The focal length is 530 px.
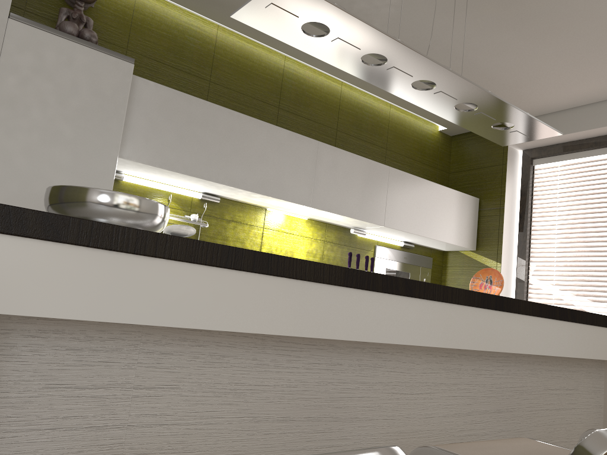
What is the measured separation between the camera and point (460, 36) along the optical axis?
10.0ft

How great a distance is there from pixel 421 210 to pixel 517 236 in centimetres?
94

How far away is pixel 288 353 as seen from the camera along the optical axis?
156 centimetres

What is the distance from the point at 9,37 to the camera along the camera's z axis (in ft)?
7.16

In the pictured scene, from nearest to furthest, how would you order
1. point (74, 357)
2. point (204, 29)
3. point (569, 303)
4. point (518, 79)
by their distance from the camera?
point (74, 357) < point (204, 29) < point (518, 79) < point (569, 303)

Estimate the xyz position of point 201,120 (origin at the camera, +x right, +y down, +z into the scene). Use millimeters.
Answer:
(-552, -578, 2839)

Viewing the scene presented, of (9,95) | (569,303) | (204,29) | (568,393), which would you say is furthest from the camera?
(569,303)

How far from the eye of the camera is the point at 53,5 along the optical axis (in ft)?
8.97

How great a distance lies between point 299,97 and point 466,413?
2399 mm

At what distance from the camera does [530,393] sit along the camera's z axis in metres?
2.32

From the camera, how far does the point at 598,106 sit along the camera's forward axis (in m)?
3.69

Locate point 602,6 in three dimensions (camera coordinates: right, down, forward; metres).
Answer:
(1.50, -1.11, 2.63)

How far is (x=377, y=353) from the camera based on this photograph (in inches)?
69.8

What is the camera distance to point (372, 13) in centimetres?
292

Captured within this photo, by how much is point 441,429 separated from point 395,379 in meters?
0.32

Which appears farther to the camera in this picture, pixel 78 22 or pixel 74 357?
pixel 78 22

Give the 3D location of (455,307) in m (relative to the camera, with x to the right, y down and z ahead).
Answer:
(0.50, 0.26, 1.71)

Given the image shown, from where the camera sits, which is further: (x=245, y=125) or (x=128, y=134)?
(x=245, y=125)

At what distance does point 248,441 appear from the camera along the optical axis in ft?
4.79

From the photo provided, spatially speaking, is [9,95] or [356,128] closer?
[9,95]

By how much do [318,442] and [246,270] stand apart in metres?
0.69

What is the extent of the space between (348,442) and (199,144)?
1.76 metres

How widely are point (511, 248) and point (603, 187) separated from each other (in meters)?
0.78
